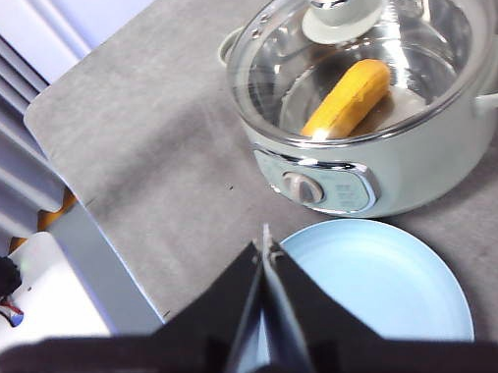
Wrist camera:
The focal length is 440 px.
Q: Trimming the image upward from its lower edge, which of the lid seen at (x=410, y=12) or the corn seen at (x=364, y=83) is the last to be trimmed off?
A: The lid
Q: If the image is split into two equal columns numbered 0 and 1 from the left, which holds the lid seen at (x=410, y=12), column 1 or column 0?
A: Column 1
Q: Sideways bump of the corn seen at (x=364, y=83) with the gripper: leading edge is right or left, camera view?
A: Right
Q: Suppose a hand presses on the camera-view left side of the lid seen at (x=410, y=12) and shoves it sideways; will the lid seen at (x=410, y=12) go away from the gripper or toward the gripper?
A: Away from the gripper
